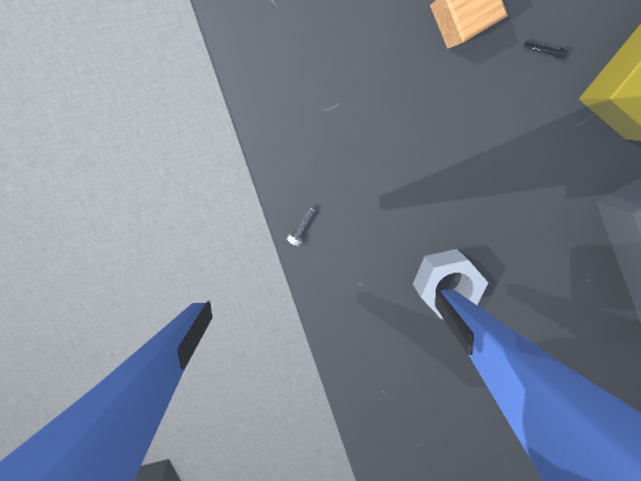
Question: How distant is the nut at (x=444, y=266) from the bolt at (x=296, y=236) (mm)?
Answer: 97mm

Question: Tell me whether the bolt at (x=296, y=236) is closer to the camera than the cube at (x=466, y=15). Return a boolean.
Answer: False

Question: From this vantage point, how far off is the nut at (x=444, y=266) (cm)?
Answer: 24.6cm

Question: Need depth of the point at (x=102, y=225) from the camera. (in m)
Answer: 0.997m

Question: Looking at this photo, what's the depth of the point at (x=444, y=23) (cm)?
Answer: 20.9cm

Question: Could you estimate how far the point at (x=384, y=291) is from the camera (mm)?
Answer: 273mm

